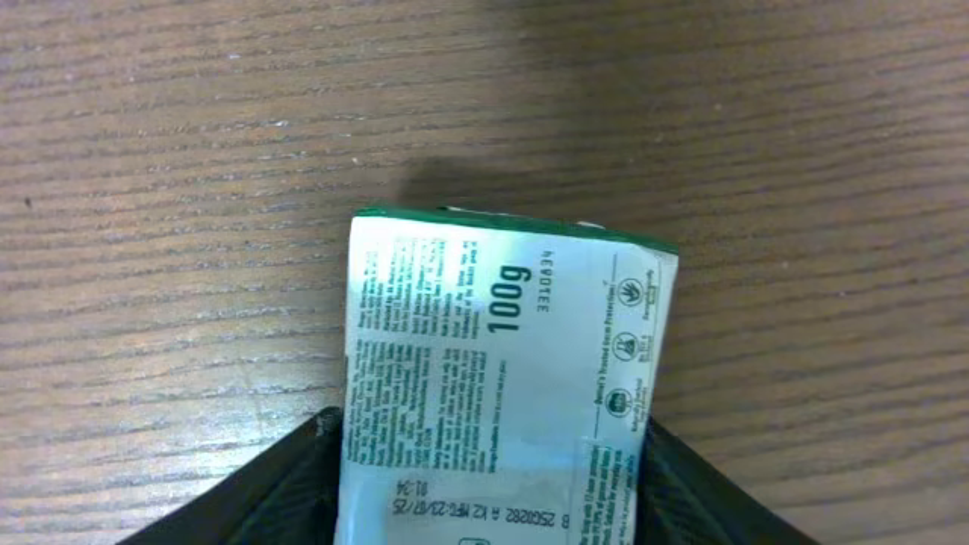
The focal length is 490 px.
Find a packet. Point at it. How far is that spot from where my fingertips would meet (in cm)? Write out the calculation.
Where the fingertips would meet: at (478, 450), depth ~ 9.5 cm
Packet: at (509, 305), depth ~ 7.7 cm
Ahead = object depth - fingertip depth = 7.7 - 9.5 = -1.8 cm
Right of the fingertips ~ 0.5 cm
Down from the fingertips ~ -2.9 cm
Total distance = sqrt(ahead**2 + right**2 + down**2) = sqrt((-1.8)**2 + 0.5**2 + (-2.9)**2) = 3.4 cm
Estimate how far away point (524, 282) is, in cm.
7.7
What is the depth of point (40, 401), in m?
0.10
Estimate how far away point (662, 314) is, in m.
0.08
